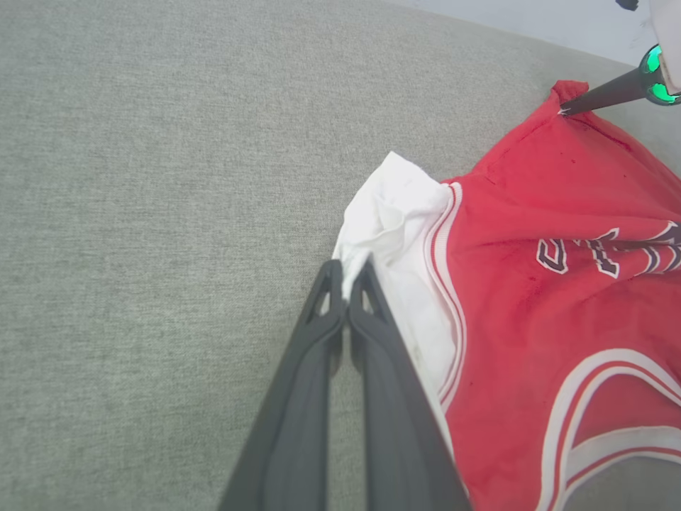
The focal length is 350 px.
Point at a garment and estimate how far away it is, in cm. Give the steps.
Pixel: (621, 346)
Endpoints: (495, 146), (673, 461)
Size in pixels = sqrt((673 - 495)^2 + (461 - 146)^2) = 362 px
Physical size: about 24.4 cm
Distance = focal length * physical size / size in pixels = 350 * 24.4 / 362 = 23.6 cm
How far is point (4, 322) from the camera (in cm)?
14.1
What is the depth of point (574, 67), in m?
0.413
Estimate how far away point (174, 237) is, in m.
0.176
